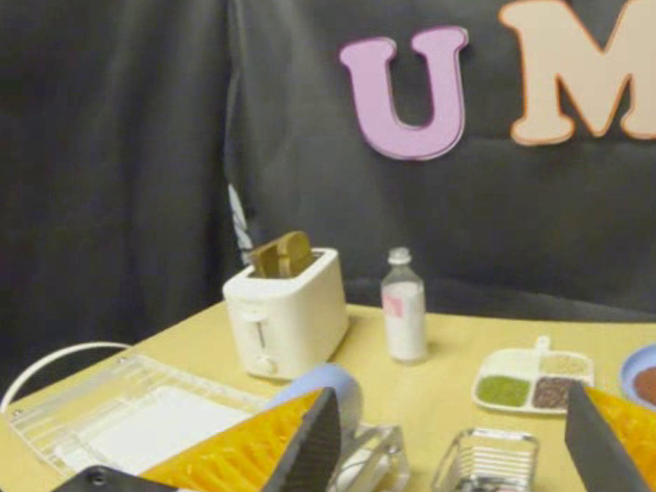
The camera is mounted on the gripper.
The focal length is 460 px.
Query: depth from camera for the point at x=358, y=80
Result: approx. 0.978 m
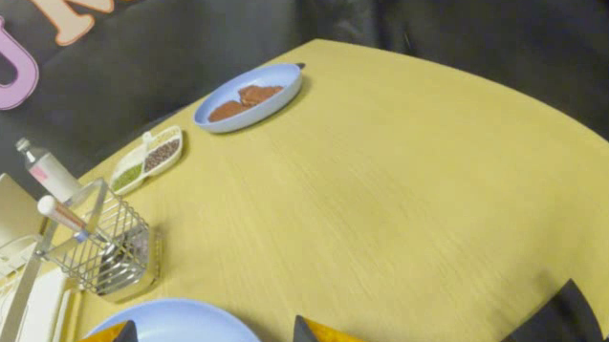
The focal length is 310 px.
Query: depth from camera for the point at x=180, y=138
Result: approx. 0.506 m
